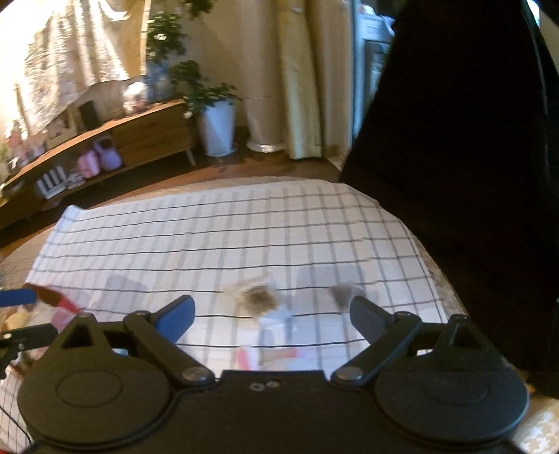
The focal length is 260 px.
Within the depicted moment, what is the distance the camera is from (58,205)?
62.45 inches

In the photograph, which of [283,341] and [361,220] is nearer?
[283,341]

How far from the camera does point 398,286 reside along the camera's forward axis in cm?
35.9

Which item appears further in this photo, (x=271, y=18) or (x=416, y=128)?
(x=271, y=18)

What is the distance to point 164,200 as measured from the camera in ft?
1.928

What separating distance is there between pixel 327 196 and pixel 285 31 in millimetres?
1162

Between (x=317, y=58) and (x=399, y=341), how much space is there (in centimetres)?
155.9

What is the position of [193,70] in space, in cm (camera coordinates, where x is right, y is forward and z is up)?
(-53.5, 139.3, 111.0)

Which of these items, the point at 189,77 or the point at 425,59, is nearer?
the point at 425,59

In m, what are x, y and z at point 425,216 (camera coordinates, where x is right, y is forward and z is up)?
(0.292, 0.444, 0.044)

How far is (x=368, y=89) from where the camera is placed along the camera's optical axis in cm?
130.0

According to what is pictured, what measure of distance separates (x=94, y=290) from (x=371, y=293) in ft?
1.611

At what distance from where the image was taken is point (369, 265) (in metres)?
0.394

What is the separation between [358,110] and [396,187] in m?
1.103

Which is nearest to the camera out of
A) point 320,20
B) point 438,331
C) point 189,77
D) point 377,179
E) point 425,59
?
point 438,331

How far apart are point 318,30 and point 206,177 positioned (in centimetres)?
112.6

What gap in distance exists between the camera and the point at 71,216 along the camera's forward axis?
58.6cm

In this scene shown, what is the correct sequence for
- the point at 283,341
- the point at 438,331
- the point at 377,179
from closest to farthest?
the point at 438,331 < the point at 283,341 < the point at 377,179

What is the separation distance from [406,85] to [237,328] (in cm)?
58.5

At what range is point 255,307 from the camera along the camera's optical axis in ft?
1.121

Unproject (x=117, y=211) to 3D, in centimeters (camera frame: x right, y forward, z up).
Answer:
(-40.3, 58.2, 7.1)

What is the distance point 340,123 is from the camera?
1.413 metres

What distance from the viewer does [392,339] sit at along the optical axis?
72 millimetres
